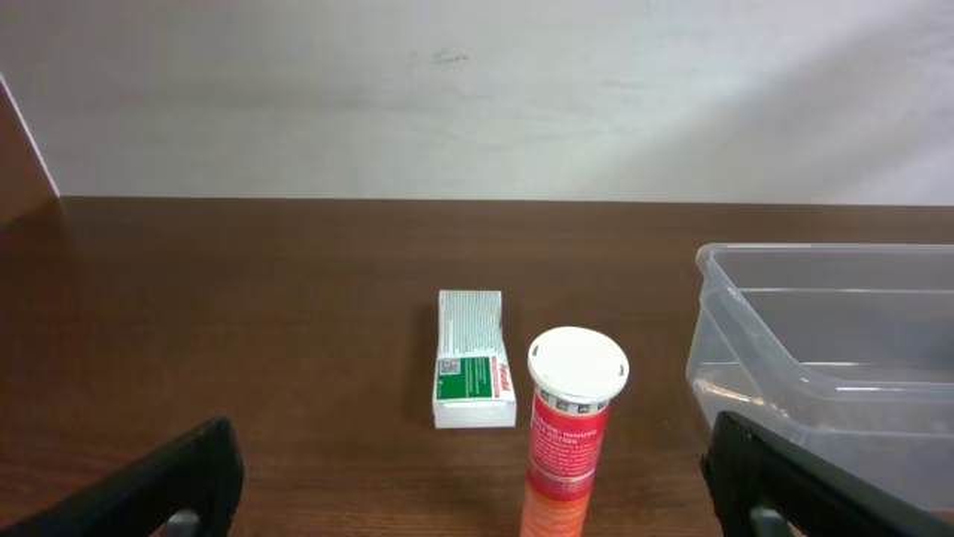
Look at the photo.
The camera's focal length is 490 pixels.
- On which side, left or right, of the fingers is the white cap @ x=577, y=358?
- The white cap @ x=577, y=358? right.
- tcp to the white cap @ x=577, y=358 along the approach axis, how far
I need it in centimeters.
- Roughly 6.3 cm.
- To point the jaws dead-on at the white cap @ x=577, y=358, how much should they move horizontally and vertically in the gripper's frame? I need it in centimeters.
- Move the gripper 3.4 cm right and 2.7 cm down.
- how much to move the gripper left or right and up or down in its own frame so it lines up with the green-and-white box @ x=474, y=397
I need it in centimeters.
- Move 0.2 cm left and 12.8 cm down.
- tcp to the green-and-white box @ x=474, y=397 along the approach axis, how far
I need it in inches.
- The green-and-white box @ x=474, y=397: 6.3 in.
